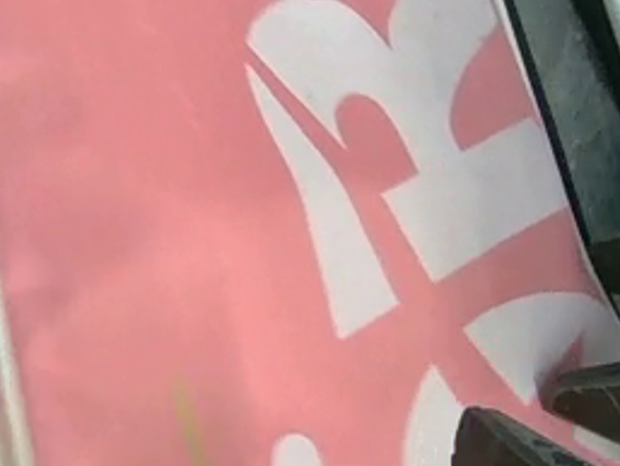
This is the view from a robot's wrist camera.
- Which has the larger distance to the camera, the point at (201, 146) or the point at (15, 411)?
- The point at (201, 146)
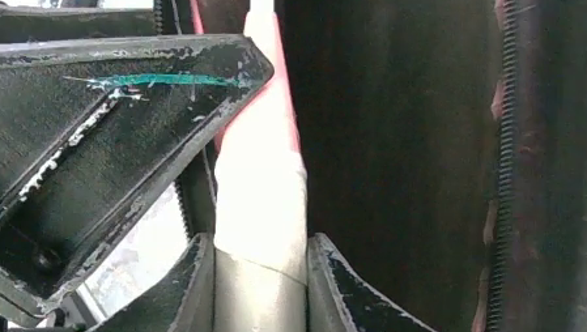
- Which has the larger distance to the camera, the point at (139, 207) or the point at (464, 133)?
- The point at (464, 133)
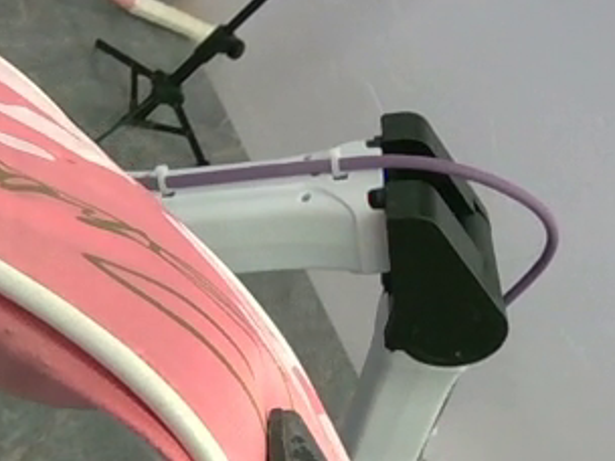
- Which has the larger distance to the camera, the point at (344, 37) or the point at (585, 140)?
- The point at (344, 37)
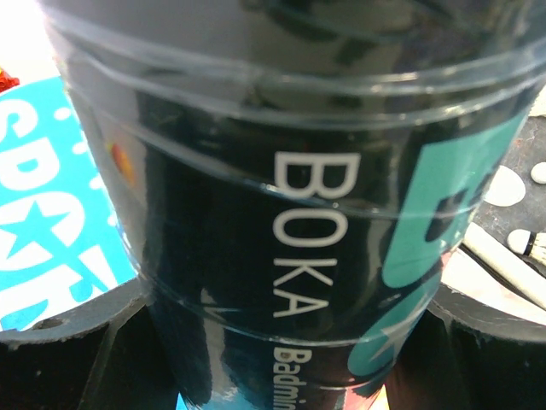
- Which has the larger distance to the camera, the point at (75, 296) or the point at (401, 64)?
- The point at (75, 296)
